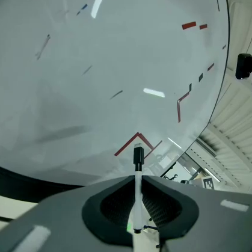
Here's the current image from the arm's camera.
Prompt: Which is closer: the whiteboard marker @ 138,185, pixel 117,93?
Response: the whiteboard marker @ 138,185

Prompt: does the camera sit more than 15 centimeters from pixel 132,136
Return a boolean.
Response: true

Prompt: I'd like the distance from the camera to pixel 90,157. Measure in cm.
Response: about 17.8 centimeters

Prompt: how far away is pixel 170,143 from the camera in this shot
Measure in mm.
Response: about 394 millimeters

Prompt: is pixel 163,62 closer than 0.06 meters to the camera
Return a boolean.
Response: false

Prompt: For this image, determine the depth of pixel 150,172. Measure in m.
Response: about 0.502 meters

